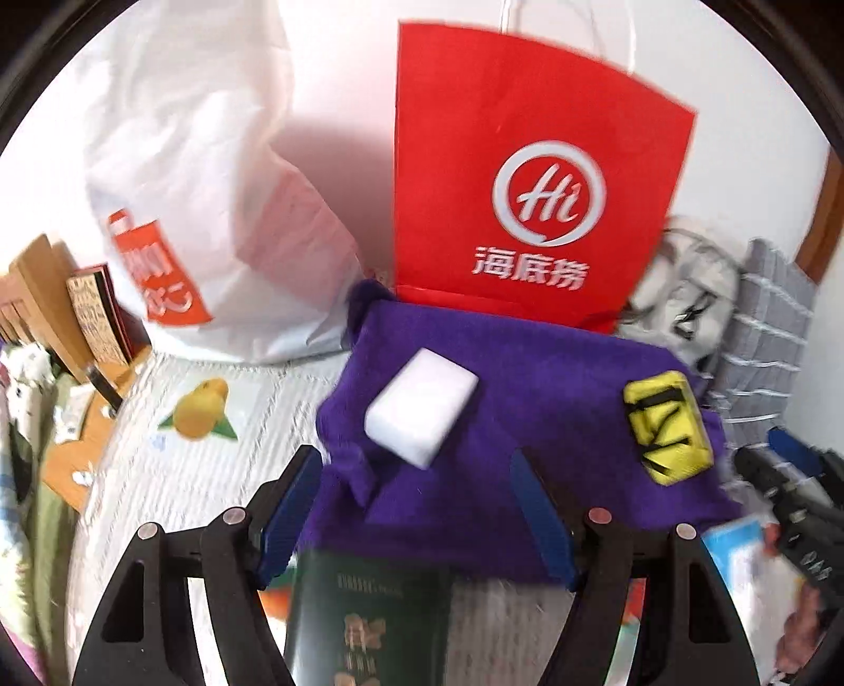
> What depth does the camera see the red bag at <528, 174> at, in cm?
around 18.7 cm
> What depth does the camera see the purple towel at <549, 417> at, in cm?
around 26.0 cm
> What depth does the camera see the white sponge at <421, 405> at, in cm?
around 21.7 cm
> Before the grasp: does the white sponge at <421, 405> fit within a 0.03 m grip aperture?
no
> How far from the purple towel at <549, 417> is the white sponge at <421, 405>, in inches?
around 4.7 in
